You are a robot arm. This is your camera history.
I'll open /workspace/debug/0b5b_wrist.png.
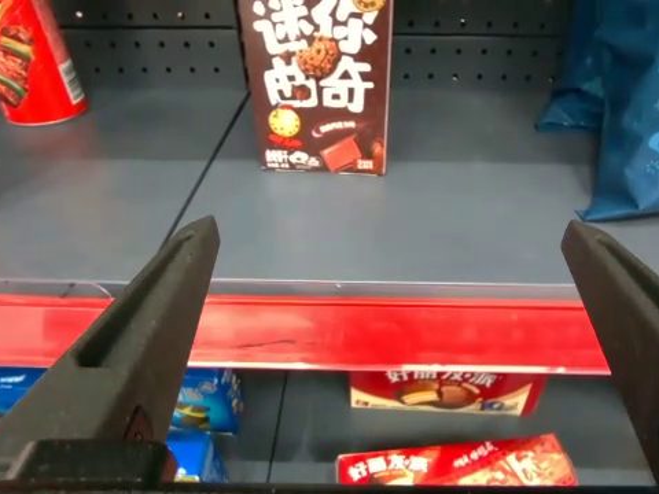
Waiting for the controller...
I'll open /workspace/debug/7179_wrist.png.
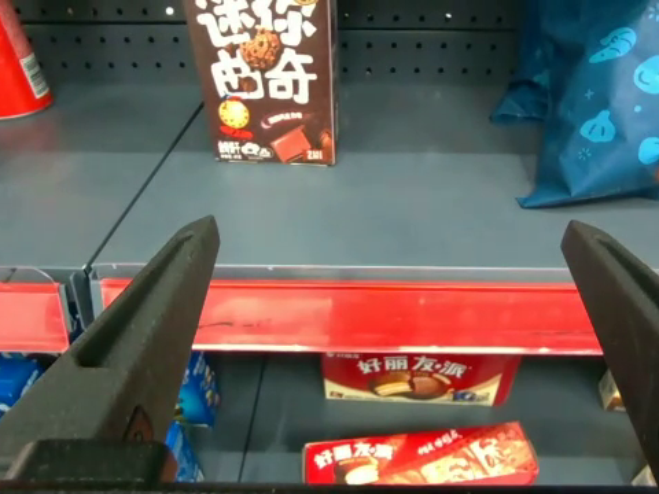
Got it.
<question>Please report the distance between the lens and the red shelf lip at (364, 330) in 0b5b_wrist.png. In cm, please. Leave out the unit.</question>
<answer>23.4</answer>
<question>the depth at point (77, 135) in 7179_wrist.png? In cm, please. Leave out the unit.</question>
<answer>39.8</answer>
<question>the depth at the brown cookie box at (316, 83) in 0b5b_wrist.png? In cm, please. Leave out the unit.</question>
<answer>29.8</answer>
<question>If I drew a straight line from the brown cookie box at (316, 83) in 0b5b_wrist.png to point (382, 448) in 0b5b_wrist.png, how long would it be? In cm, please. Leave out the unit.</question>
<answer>48.1</answer>
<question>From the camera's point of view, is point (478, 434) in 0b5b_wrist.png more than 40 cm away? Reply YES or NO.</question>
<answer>YES.</answer>
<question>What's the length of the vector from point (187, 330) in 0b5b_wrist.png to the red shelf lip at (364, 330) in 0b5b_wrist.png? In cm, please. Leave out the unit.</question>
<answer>14.1</answer>
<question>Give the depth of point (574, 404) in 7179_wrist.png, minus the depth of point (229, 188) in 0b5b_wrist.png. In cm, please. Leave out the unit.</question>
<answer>28.9</answer>
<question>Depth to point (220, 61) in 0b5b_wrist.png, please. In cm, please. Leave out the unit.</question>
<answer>46.4</answer>
